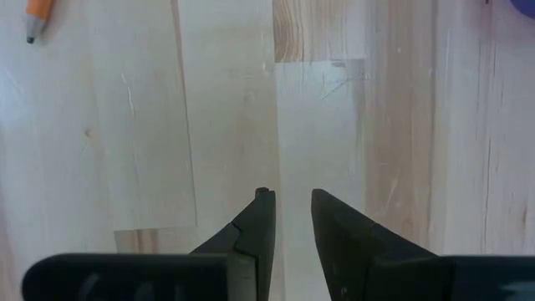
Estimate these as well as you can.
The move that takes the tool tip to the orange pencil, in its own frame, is 0.114 meters left, 0.071 meters up and 0.039 meters forward.
